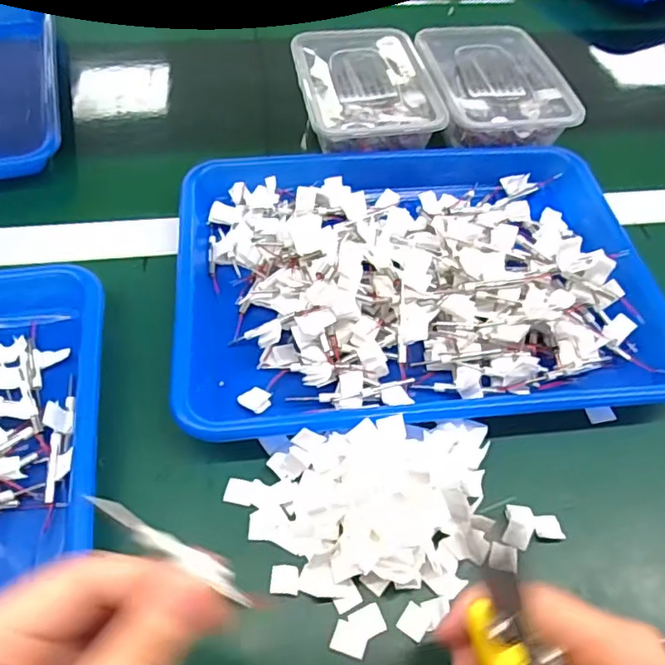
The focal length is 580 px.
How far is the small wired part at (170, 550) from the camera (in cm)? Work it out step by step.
Opposite edges: (85, 498), (248, 596)
Actual size ≈ 6.3 cm
Size in the image = √((248 - 85)² + (596 - 498)²) = 190 px
Depth = focal length × actual size / size in the image = 580 × 6.3 / 190 = 19.2 cm
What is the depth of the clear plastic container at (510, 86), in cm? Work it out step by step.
Opposite edges: (416, 34), (583, 121)
Actual size ≈ 17.6 cm
Size in the image = √((583 - 416)² + (121 - 34)²) = 188 px
Depth = focal length × actual size / size in the image = 580 × 17.6 / 188 = 54.3 cm
